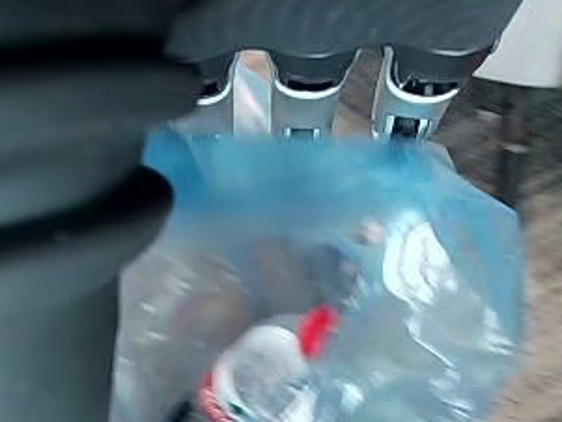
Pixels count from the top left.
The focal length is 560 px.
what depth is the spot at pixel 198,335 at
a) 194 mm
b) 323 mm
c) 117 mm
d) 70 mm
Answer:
c
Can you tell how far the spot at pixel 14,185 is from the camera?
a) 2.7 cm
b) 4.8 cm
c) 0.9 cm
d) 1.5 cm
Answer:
b
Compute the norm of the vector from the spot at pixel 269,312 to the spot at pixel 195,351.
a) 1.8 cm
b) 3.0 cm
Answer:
a
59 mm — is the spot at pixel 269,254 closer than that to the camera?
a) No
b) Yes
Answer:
a
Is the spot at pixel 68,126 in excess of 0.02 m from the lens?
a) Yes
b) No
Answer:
a
